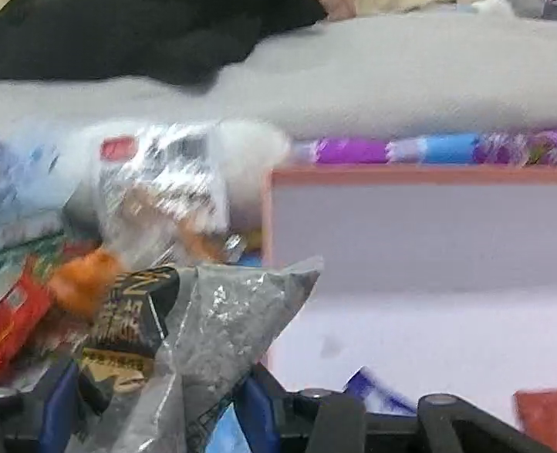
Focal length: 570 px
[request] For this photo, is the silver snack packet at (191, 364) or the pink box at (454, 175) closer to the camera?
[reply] The silver snack packet.
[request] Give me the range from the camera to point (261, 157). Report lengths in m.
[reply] Maybe 0.495 metres.
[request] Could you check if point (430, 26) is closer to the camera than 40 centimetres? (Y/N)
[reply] N.
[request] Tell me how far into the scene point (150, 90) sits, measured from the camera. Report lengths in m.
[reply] I'd say 0.754 metres.
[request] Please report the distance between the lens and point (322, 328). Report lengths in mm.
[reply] 439 millimetres or so.
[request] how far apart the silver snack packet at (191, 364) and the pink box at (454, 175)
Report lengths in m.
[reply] It's about 0.344 metres.
